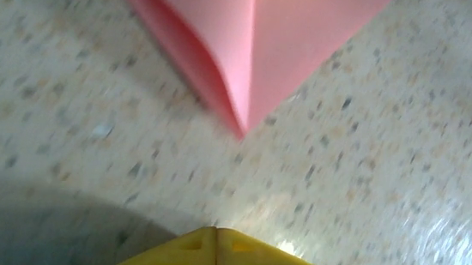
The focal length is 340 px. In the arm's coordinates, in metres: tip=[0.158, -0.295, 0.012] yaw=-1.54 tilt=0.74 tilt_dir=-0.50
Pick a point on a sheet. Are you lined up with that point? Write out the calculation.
Sheet: pixel (280, 15)
Where the gripper would land if lowered straight down: (211, 246)
Error right in the picture ~ 0.024 m
Error up in the picture ~ 0.075 m
Picture right, in the arm's axes = (cos(yaw), sin(yaw)) = (cos(-1.54), sin(-1.54)) = (0.031, -1.000)
Picture up, in the arm's axes = (-sin(yaw), cos(yaw)) = (1.000, 0.031)
Move = error right * picture right + error up * picture up = 0.024 * (0.031, -1.000) + 0.075 * (1.000, 0.031) = (0.076, -0.022) m
New position = tip + move = (0.158, -0.295) + (0.076, -0.022) = (0.234, -0.317) m
Length of the move = sqrt(0.076**2 + (-0.022)**2) = 0.079 m
Lined up (within 0.02 m)? 0.079 >= 0.02, so no
